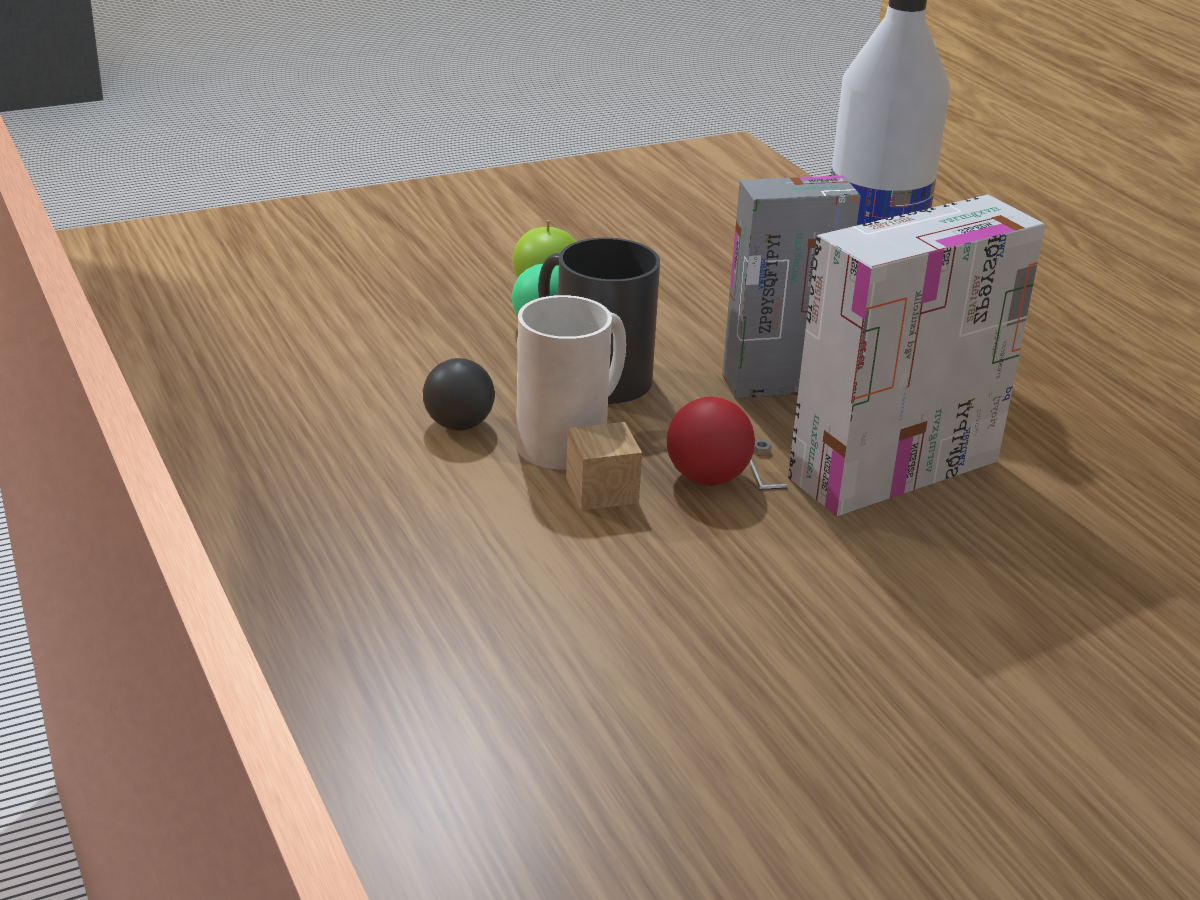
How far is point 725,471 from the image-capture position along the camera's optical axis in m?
1.207

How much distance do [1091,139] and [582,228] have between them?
1.683 ft

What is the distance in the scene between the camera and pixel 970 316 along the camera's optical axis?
1180 mm

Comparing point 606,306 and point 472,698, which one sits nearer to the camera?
point 472,698

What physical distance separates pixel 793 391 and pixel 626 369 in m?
0.145

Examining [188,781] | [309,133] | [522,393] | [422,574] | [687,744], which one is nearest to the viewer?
[188,781]

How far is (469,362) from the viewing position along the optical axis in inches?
50.09

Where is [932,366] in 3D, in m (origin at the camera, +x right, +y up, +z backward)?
(0.242, 0.061, -1.184)

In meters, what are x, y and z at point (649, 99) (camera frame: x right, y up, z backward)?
(0.121, 0.858, -3.983)

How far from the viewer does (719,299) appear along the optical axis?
4.940 feet

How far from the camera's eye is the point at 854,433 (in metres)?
1.173

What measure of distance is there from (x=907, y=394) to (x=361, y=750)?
476 mm

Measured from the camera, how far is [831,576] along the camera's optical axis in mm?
1145

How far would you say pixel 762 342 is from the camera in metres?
1.327

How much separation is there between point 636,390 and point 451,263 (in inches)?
11.75

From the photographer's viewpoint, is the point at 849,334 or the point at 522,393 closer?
the point at 849,334

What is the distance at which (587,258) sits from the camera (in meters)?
1.348

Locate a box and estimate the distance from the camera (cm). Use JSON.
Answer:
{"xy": [777, 276], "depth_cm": 129.7}
